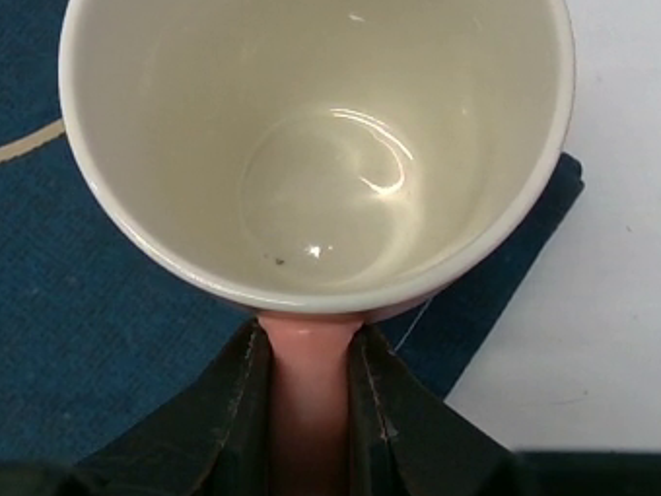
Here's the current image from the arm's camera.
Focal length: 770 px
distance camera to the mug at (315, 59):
6 in
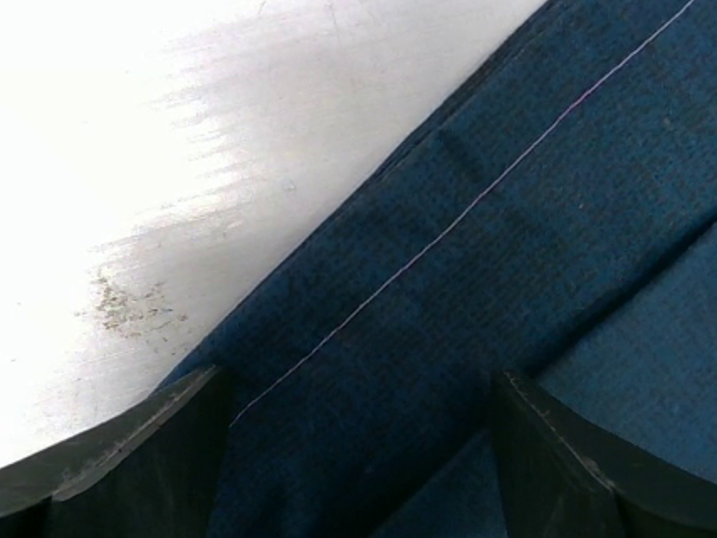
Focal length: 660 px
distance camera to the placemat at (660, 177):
6 in
